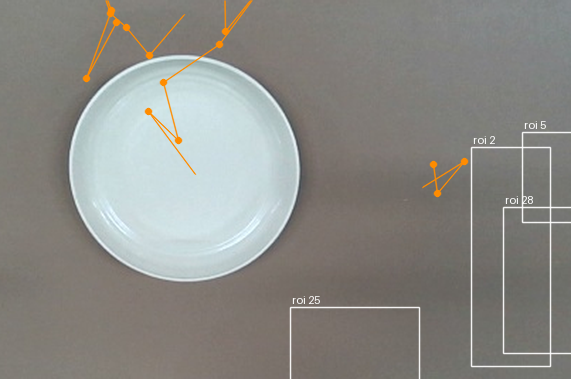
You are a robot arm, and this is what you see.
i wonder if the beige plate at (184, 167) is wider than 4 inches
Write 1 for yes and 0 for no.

1

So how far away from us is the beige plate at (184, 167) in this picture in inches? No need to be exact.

Around 19 inches

